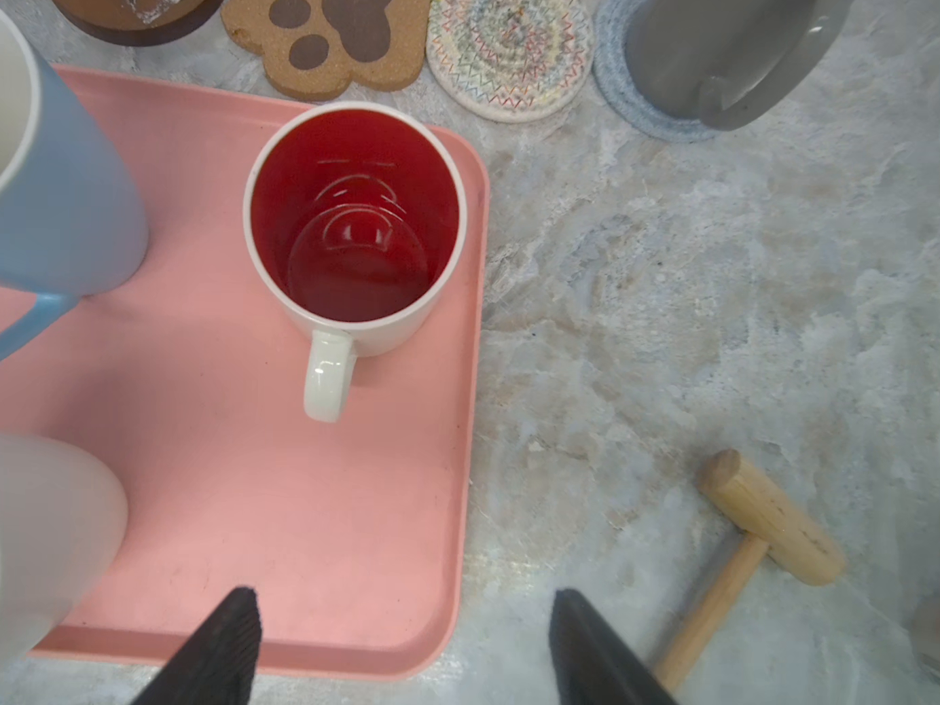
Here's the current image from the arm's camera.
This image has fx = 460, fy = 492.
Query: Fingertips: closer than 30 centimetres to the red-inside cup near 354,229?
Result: Yes.
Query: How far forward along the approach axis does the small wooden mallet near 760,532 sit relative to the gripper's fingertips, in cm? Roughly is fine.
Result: 12 centimetres.
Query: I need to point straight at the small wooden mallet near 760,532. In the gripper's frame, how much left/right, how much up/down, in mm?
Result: Right: 184 millimetres / down: 99 millimetres.
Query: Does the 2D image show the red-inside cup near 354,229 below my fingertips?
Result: No.
